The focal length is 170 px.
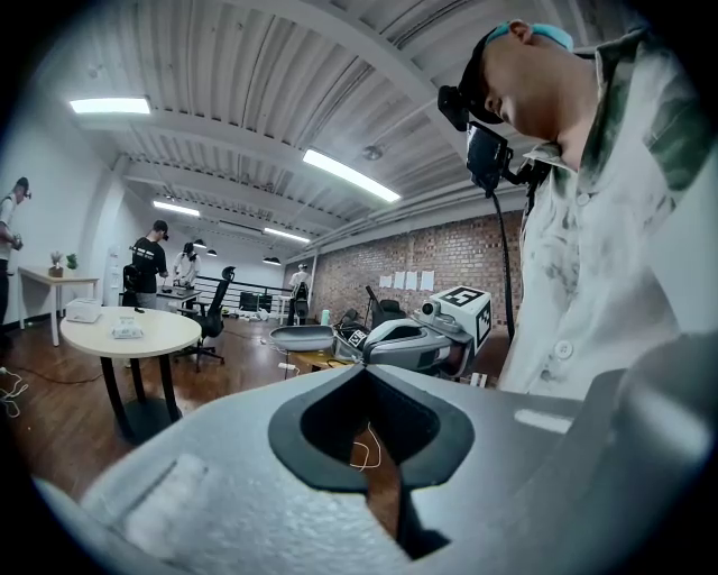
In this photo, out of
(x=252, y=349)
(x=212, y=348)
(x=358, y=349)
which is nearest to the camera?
(x=358, y=349)

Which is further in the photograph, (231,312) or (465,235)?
(231,312)

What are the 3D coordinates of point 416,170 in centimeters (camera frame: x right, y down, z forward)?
(80.2, -161.0, 208.7)

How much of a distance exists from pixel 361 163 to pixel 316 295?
4.416 m

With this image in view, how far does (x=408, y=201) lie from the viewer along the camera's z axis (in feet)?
7.595

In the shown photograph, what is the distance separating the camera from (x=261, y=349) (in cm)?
257.1

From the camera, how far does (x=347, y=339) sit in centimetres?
103.7

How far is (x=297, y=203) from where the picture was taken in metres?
3.501

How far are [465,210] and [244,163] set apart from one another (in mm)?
3584

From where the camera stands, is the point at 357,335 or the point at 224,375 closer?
the point at 357,335

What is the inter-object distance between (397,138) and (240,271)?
5.967 m

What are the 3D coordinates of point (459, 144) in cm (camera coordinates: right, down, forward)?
(95.0, -133.4, 121.4)

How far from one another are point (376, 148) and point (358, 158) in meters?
0.928

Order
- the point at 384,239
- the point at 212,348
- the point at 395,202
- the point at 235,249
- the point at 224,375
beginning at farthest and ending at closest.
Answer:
1. the point at 235,249
2. the point at 384,239
3. the point at 395,202
4. the point at 212,348
5. the point at 224,375

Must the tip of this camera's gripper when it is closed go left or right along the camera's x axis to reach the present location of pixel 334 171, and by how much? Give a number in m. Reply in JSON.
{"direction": "left", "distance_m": 0.275}

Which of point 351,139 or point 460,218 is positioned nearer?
point 351,139

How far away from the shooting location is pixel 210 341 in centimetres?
227.1

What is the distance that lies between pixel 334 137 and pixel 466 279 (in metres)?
2.454

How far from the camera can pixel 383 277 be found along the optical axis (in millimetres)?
3265

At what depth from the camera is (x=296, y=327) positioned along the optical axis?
47.01 inches

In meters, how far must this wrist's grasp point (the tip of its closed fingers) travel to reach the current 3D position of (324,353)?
1.075

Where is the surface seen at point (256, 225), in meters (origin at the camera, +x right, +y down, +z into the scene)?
(-3.250, -1.804, 4.648)

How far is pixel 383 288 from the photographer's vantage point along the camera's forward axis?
322.4 cm

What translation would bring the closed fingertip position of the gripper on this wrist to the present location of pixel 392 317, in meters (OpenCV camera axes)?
(0.427, 0.420, 2.164)

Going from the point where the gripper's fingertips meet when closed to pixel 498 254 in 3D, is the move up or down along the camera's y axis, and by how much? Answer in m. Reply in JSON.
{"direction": "up", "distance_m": 0.398}

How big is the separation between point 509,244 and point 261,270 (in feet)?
21.919

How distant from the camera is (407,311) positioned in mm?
2678
